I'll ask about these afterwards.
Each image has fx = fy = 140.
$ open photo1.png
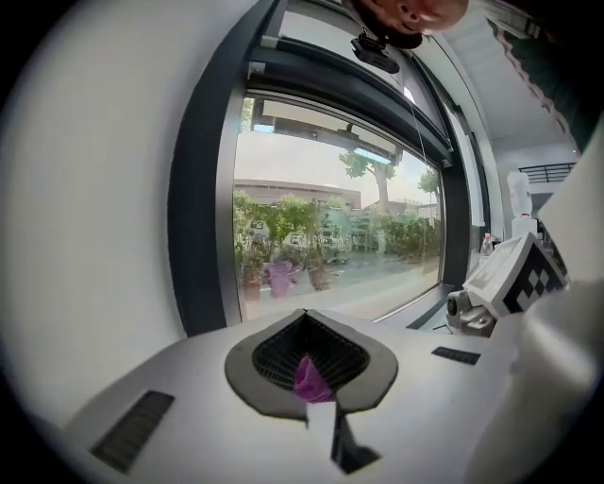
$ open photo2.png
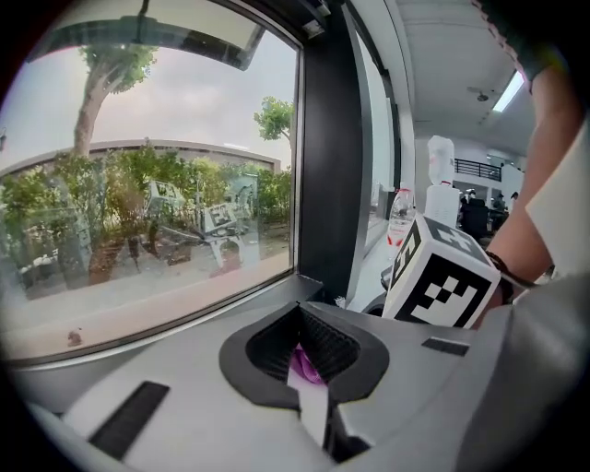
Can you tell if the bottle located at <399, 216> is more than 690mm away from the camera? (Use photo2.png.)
no

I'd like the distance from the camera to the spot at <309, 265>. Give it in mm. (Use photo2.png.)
approx. 272mm

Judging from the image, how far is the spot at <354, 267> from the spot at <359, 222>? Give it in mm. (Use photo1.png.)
approx. 118mm

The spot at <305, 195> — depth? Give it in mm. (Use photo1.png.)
approx. 299mm

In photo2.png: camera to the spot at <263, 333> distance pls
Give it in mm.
approx. 64mm

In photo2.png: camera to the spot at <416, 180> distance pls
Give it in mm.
approx. 1792mm

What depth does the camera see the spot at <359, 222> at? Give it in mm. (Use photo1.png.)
approx. 352mm

